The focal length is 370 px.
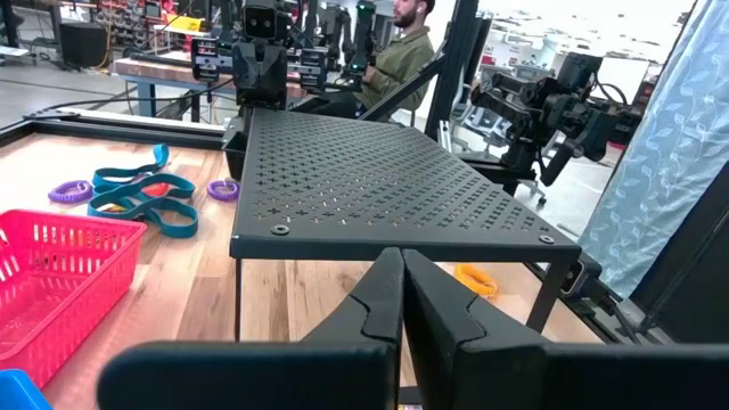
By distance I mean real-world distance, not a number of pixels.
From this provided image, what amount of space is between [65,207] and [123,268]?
0.738 feet

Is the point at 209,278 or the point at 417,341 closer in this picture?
the point at 417,341

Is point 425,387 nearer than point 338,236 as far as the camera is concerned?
Yes

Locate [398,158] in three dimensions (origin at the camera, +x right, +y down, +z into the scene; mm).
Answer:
(29, -46, 343)

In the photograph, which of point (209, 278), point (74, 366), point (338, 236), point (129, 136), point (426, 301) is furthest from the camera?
point (129, 136)

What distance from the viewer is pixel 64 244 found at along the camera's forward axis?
0.32 meters

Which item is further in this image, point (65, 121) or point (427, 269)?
point (65, 121)

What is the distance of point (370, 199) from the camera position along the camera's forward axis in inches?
9.61

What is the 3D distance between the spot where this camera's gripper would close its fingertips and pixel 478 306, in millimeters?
41

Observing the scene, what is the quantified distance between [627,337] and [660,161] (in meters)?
1.52

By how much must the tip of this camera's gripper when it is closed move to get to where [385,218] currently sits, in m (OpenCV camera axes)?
(0.001, -0.013, 0.108)

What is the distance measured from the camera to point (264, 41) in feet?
1.70

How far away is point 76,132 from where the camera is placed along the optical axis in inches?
26.15

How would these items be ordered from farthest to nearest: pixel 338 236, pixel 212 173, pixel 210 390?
pixel 212 173
pixel 338 236
pixel 210 390

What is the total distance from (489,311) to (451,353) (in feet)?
0.04

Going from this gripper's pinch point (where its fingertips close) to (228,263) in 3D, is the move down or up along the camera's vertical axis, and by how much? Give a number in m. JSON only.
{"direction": "down", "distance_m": 0.041}

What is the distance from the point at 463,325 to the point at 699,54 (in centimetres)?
187.9

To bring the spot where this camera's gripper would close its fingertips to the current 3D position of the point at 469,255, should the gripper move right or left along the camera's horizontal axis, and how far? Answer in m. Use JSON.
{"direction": "right", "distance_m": 0.047}

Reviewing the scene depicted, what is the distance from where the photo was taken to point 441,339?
0.218 feet

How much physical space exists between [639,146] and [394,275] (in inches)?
75.85

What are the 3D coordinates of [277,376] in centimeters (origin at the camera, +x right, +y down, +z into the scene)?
(-0.9, 1.6, 3.5)

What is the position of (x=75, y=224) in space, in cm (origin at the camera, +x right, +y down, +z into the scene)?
(-25.7, 1.5, 32.2)

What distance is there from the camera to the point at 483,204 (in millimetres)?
263

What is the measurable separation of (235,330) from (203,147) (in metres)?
0.49

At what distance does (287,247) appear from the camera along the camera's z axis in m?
0.18

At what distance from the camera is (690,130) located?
1.39 metres

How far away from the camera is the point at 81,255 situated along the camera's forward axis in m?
0.33
